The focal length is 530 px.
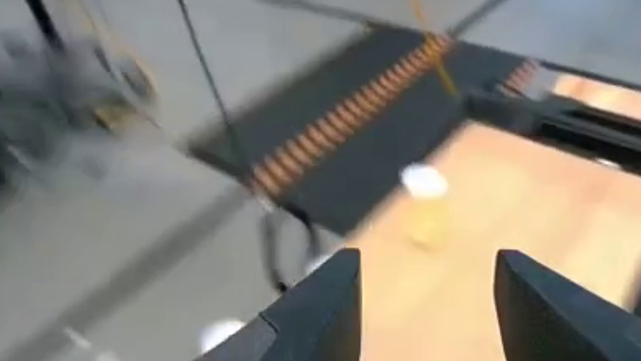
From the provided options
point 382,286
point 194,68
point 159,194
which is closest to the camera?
point 382,286

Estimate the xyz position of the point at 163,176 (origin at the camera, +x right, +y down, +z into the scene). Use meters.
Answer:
(-0.596, -0.015, 2.108)

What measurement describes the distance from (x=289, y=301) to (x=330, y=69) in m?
2.57

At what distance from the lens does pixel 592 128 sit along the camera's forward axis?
0.69 meters

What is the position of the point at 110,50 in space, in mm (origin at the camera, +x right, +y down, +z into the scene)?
(-1067, -669, 2854)

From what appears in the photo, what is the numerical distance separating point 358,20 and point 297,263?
5.937ft

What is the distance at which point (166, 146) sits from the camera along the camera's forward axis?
226.1 centimetres

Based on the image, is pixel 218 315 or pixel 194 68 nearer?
pixel 218 315

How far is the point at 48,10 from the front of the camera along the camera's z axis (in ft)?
9.11

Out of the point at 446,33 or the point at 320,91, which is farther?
the point at 446,33

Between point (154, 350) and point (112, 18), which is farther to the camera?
point (112, 18)

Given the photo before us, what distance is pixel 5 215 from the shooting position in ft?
6.70

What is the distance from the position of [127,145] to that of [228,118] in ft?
1.40

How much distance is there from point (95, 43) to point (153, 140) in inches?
30.20

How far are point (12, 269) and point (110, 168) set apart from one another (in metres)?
0.52

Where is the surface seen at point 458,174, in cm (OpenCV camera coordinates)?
(12.0, -0.5, 45.2)

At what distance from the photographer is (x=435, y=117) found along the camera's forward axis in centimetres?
219.1

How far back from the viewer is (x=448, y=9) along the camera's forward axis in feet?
9.99

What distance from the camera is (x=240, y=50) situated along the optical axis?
285.3 cm

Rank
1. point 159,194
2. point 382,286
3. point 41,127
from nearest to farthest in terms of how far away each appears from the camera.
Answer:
point 382,286, point 159,194, point 41,127

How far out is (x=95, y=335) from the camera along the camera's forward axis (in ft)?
5.20

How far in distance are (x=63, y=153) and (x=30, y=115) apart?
265 millimetres

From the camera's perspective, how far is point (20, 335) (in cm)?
162.3
